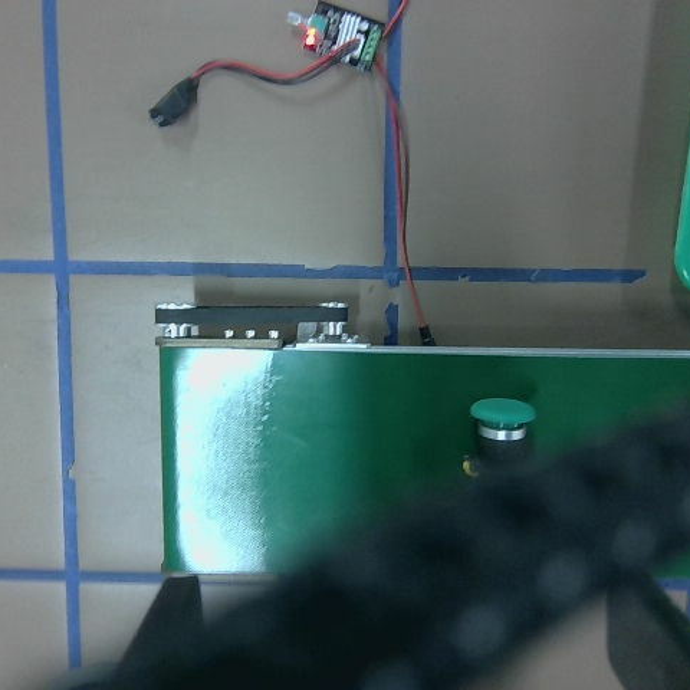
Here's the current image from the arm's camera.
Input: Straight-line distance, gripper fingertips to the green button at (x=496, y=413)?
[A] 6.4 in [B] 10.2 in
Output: B
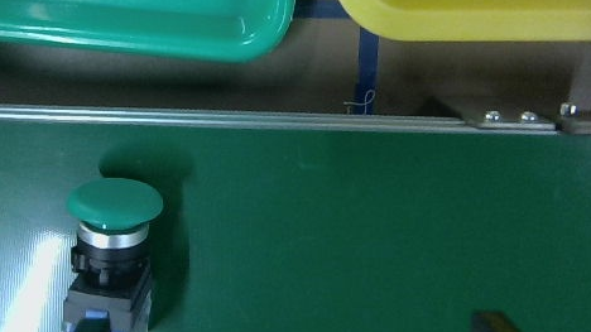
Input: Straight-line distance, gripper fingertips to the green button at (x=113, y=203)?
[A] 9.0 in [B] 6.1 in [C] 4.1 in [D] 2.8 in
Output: C
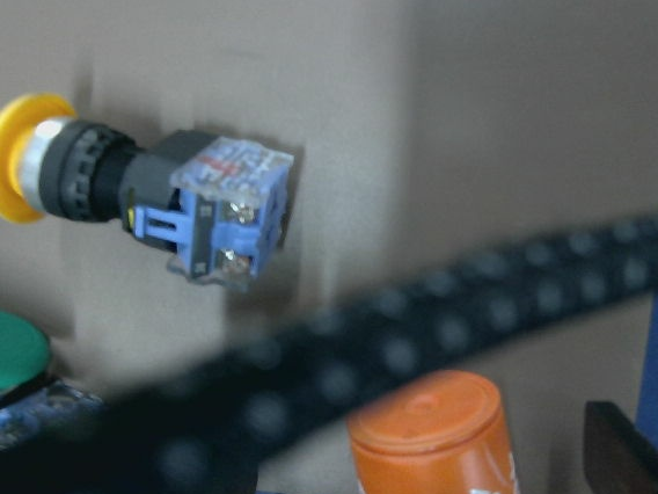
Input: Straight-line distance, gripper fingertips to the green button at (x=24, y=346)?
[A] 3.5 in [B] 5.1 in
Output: B
